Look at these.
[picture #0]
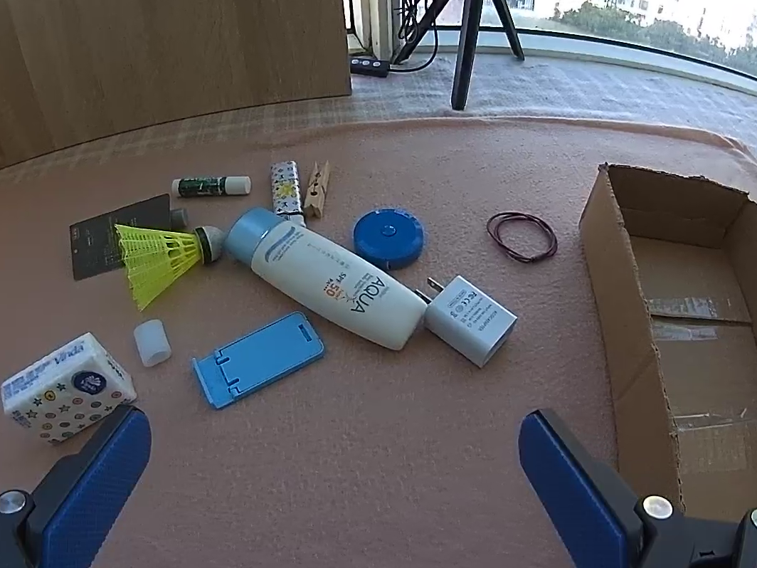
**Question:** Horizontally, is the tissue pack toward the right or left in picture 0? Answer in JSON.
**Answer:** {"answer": "left"}

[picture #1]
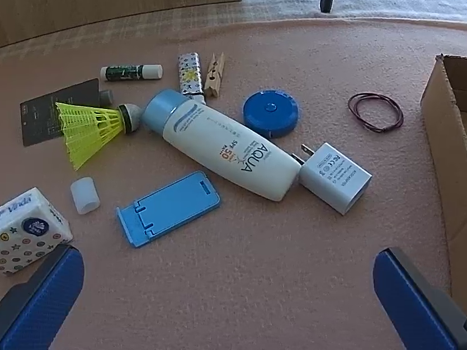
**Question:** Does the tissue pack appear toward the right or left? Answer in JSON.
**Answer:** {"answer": "left"}

